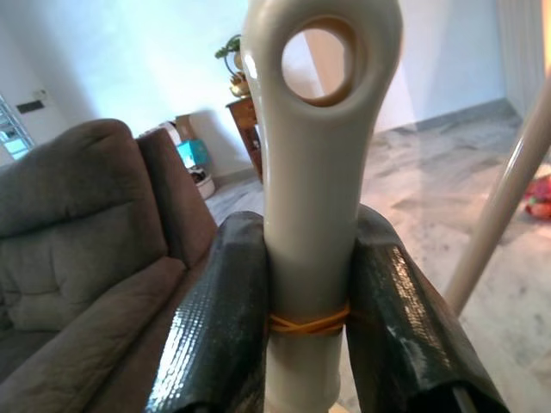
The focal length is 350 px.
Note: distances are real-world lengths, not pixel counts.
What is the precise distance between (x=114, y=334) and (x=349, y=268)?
85.8 centimetres

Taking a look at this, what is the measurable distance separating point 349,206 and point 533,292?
1.249m

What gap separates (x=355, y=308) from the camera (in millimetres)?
73

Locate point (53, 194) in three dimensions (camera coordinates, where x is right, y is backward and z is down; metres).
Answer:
(-0.570, -0.894, -0.029)

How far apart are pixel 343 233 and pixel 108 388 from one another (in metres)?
0.897

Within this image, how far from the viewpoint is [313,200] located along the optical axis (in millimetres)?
67

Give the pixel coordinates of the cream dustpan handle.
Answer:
(314, 171)

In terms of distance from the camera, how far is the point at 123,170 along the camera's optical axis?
875 mm

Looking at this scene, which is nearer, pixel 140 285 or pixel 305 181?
pixel 305 181

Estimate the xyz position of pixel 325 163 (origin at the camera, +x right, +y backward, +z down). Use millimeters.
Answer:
(9, -65, -8)

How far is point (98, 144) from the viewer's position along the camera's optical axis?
86.1 centimetres

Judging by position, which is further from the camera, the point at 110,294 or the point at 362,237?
the point at 110,294

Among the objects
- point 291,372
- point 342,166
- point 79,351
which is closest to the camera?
point 342,166

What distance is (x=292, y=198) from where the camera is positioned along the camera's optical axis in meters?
0.068

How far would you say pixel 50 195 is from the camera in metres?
0.901

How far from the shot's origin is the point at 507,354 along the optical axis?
91.4cm

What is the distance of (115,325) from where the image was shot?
80.0cm

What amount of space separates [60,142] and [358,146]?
1002 mm
